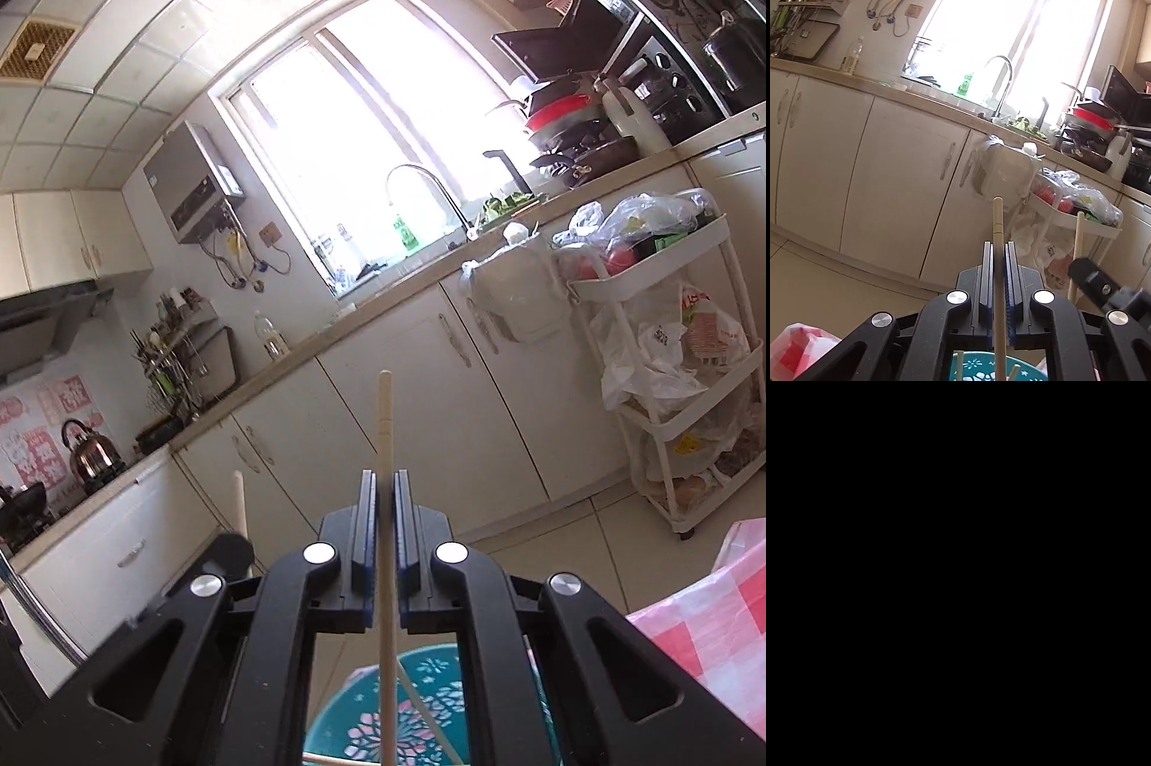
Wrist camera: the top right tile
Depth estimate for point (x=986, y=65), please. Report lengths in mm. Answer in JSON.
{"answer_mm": 1309}
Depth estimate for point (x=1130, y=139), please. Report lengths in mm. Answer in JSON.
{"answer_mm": 971}
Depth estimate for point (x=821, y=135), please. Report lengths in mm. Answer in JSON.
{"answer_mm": 807}
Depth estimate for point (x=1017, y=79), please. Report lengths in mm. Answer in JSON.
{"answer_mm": 1388}
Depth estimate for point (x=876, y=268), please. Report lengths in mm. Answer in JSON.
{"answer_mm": 984}
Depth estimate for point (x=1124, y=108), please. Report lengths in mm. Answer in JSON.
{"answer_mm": 1163}
